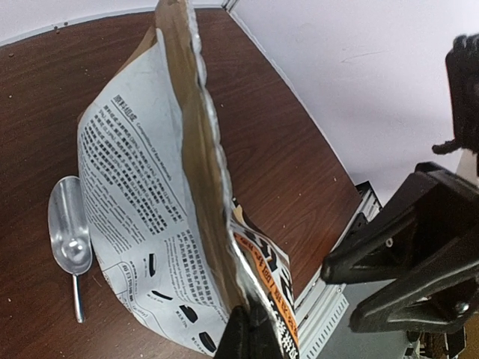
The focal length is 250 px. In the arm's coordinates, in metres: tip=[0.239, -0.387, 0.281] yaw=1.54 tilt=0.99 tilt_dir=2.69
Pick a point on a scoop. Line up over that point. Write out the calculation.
Scoop: at (67, 218)
Where the gripper would land: (182, 306)
Error right in the picture ≈ -0.113 m
Error up in the picture ≈ 0.077 m
Picture right, in the arm's axes = (cos(yaw), sin(yaw)) = (cos(1.54), sin(1.54)) = (0.031, 1.000)
Picture up, in the arm's axes = (-sin(yaw), cos(yaw)) = (-1.000, 0.031)
Move = error right · picture right + error up · picture up = -0.113 · (0.031, 1.000) + 0.077 · (-1.000, 0.031) = (-0.081, -0.111) m
Goal = tip + move = (0.239, -0.387) + (-0.081, -0.111) = (0.158, -0.498) m
Length of the move = √((-0.081)² + (-0.111)²) = 0.137 m
Lined up already (within 0.02 m)? 0.137 ≥ 0.02, so no
